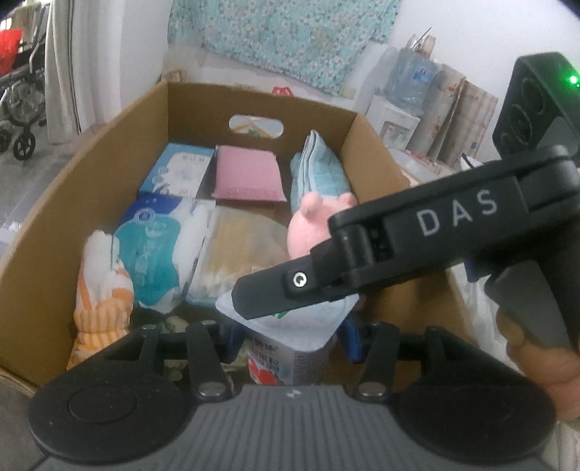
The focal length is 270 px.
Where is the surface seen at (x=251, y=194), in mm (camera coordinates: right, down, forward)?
(-48, -65, 315)

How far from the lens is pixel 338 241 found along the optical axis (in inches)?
2.81

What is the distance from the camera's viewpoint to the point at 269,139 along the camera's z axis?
0.374 m

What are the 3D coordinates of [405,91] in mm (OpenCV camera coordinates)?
(697, -972, 1361)

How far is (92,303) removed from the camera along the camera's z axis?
142mm

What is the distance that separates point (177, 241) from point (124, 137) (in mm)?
131

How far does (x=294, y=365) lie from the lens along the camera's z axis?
0.374 ft

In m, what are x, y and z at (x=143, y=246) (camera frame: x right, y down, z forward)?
(-0.122, -0.002, 0.198)

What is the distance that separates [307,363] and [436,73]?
184.1 cm

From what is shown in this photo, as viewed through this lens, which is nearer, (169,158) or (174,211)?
(174,211)

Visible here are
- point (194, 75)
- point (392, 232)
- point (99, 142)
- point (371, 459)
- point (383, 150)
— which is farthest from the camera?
point (194, 75)

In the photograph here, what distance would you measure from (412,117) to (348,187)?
1.525 meters

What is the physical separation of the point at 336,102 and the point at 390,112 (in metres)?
0.388

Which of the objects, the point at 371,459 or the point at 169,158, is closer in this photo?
the point at 371,459

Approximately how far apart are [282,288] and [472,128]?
80.24 inches

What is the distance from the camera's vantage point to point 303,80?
1.519 metres

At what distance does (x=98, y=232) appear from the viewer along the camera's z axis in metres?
0.156

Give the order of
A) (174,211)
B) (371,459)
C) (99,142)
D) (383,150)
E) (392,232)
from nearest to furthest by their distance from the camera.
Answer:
(371,459)
(392,232)
(99,142)
(174,211)
(383,150)

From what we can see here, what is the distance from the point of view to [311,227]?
0.206m

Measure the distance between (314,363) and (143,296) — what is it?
0.139 meters

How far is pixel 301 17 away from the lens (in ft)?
3.909

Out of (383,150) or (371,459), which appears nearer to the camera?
(371,459)

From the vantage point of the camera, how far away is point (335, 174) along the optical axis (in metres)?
0.337
